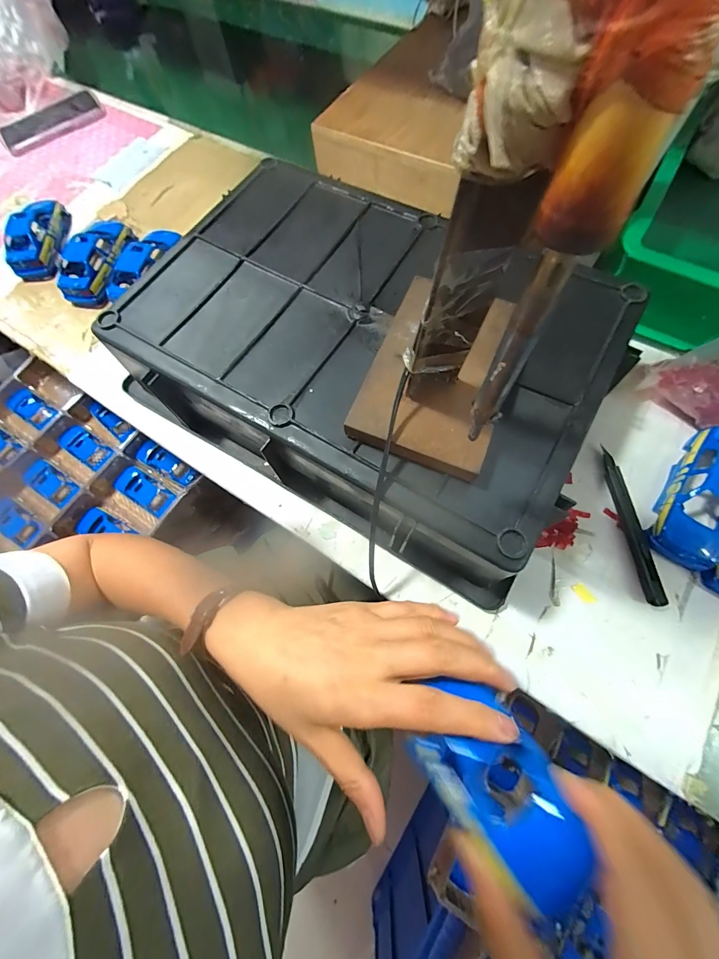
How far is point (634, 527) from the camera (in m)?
0.308
